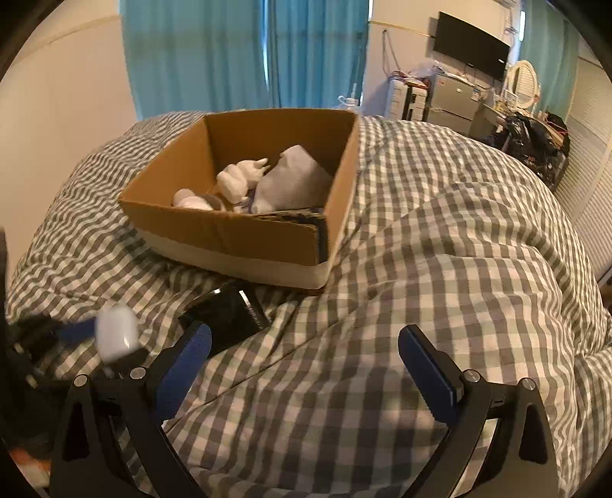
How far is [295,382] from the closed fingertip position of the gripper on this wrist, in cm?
4.8

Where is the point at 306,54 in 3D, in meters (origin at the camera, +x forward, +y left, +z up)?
(1.582, -0.003, 1.863)

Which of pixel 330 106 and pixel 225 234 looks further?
pixel 330 106

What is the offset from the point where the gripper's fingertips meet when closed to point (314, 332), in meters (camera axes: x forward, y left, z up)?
(0.058, -0.006, -0.026)

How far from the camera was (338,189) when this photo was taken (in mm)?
165

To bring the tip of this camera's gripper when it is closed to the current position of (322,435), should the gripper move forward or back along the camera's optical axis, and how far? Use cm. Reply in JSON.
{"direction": "back", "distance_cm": 3.3}

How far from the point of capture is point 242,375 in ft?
0.568

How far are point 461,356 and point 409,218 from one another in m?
0.166

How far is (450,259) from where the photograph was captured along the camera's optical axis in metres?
0.158

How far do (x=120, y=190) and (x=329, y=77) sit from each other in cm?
219.4

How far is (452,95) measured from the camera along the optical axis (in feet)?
4.044

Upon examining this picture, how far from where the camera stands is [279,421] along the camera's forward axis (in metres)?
0.116

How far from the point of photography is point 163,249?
0.742ft

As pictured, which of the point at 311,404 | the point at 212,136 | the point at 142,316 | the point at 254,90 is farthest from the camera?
the point at 254,90

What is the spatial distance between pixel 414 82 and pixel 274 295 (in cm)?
191.5

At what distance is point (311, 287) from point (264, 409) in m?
0.113

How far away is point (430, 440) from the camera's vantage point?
0.076 metres

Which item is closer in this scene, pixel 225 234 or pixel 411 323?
pixel 411 323

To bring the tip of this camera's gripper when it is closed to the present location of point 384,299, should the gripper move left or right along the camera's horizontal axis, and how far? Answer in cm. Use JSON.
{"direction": "right", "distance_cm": 5.4}

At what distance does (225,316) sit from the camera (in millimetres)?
181

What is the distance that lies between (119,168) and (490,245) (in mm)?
538

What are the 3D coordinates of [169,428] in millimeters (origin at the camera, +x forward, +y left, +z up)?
(136, 117, -146)

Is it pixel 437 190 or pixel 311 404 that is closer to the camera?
pixel 311 404

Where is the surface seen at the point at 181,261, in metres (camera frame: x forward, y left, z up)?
(0.234, 0.137, -0.005)

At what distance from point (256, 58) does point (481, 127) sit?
2082mm

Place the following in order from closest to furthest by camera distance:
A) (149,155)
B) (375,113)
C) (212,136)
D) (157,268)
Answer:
(157,268) → (212,136) → (149,155) → (375,113)

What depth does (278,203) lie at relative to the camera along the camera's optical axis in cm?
26.2
